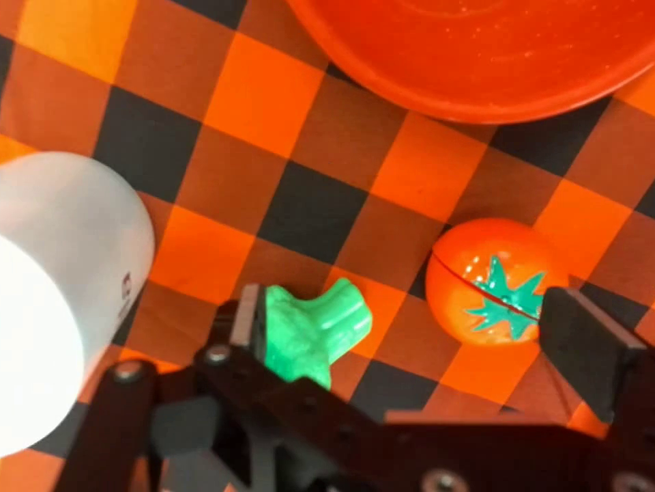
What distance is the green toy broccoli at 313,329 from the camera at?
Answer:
22.7cm
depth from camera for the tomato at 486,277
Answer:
21.9cm
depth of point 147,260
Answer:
23.4cm
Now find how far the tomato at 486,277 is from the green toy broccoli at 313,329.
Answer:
7.9cm
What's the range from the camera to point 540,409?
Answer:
29.1cm
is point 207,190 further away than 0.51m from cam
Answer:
No
